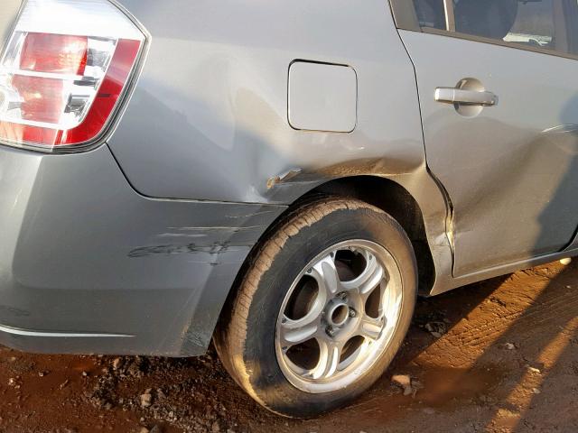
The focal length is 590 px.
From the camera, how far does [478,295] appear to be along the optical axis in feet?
11.0

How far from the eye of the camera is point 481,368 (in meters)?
2.70

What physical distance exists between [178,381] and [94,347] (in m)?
0.75

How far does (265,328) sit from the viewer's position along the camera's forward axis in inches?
78.7

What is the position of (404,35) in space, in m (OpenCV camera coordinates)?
(0.41, -0.64, 2.09)

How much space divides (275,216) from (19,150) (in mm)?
769

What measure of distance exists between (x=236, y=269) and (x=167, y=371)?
35.4 inches

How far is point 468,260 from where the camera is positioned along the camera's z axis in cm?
252

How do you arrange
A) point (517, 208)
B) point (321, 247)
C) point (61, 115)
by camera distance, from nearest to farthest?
point (61, 115)
point (321, 247)
point (517, 208)

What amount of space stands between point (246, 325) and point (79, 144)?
2.62 ft

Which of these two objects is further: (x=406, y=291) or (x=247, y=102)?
(x=406, y=291)

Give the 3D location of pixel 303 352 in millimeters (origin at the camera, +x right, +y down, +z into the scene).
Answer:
(64, 588, 2557)

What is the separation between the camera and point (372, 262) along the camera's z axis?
228 cm

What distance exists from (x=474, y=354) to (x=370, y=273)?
0.87 m

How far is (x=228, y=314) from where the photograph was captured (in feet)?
6.54

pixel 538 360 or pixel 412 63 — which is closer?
pixel 412 63

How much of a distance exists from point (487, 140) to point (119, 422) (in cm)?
177

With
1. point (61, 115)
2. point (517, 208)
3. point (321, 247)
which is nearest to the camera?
point (61, 115)

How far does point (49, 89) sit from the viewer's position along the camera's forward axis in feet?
5.13

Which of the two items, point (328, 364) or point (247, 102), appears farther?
point (328, 364)

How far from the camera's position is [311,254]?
2033 mm

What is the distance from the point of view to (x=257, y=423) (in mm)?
2262

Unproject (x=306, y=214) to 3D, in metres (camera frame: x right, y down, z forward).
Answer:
(0.06, -0.01, 2.03)
